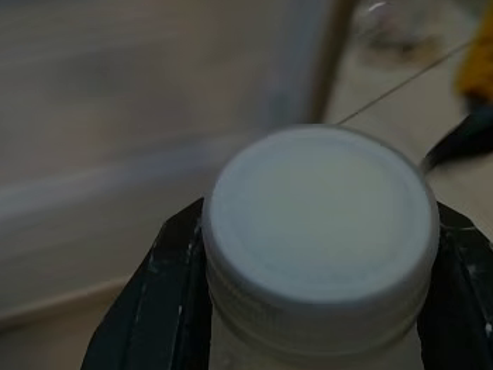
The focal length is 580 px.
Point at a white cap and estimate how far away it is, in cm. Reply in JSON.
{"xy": [321, 224], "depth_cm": 8.3}
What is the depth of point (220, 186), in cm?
8.8
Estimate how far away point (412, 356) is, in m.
0.09
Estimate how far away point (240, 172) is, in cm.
9.1
